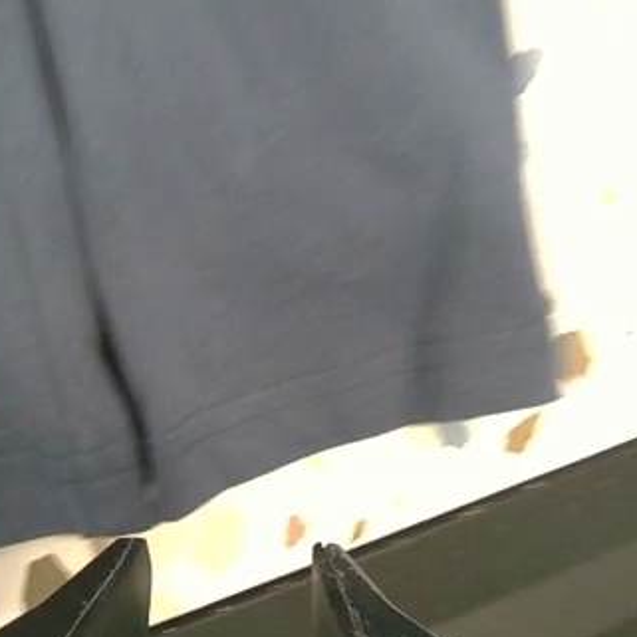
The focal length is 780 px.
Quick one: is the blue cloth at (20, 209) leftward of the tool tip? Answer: Yes
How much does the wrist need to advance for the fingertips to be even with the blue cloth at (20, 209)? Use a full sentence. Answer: Along the gripper's pointing direction, the blue cloth at (20, 209) lies ahead of the fingertips by 8.1 cm.
